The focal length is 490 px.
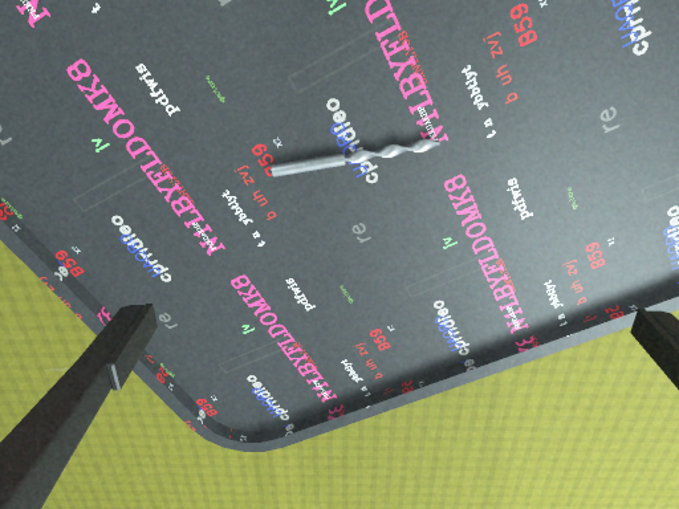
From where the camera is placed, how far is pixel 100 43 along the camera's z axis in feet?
0.532

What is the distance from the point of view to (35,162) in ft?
0.603

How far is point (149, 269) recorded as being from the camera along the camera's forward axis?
0.683 feet

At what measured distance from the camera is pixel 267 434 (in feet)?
0.844

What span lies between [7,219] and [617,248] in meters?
0.242

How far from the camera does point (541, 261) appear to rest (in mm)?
204

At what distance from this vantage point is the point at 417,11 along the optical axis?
0.513 feet

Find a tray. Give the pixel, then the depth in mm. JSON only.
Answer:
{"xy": [350, 247], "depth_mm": 201}

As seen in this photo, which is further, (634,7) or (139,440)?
(139,440)

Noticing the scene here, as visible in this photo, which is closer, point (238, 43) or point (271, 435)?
point (238, 43)

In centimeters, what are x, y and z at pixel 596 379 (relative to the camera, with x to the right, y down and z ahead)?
(12.6, 6.1, 24.2)

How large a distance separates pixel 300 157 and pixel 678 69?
0.430 feet

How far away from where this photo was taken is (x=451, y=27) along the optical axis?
0.159 m

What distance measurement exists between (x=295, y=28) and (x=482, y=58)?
6.2cm

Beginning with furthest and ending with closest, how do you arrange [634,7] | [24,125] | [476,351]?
[476,351], [24,125], [634,7]

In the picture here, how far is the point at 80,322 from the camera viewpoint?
0.227 meters

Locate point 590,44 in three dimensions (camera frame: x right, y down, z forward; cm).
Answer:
(8.2, -6.8, 16.1)

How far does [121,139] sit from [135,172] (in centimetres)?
1.3
